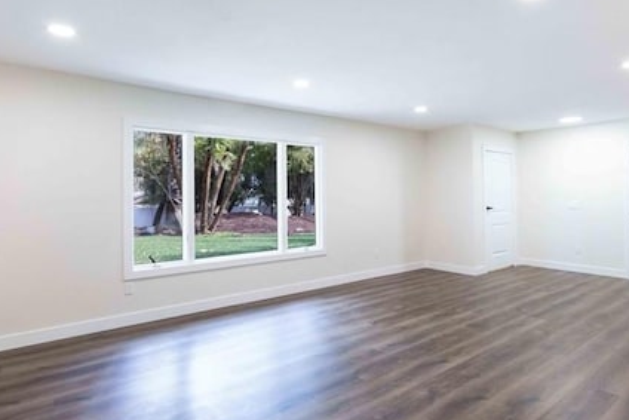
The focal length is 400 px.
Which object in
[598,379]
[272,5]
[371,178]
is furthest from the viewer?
[371,178]

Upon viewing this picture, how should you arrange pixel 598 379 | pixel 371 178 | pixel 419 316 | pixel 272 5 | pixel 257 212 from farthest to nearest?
1. pixel 371 178
2. pixel 257 212
3. pixel 419 316
4. pixel 598 379
5. pixel 272 5

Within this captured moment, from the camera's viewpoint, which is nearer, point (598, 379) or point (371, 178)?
point (598, 379)

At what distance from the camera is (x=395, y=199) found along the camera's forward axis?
6.82 meters

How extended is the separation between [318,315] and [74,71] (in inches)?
137

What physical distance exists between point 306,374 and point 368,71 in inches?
107

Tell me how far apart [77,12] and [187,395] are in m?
2.63

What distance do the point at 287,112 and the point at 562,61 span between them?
10.9ft

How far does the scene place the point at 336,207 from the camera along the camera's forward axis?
6.04 metres

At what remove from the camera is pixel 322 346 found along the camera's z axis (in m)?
3.59

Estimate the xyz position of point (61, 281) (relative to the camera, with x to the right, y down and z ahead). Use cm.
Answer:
(-239, 66, 391)

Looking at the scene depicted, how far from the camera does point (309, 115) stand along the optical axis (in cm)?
569

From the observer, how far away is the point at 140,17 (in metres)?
2.63

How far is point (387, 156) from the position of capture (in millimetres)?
6719

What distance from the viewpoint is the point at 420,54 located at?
3.27 metres

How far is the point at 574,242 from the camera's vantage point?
21.8 ft

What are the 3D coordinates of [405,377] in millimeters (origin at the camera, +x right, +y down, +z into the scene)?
(672, 1213, 2970)

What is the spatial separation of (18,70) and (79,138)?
0.75 meters

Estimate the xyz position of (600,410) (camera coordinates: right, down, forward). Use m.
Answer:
(1.76, 1.23, 2.48)

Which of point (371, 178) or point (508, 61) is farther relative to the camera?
point (371, 178)

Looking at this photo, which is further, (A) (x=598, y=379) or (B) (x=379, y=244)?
(B) (x=379, y=244)

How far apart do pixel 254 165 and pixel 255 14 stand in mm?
2965

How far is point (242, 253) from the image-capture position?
5225 millimetres
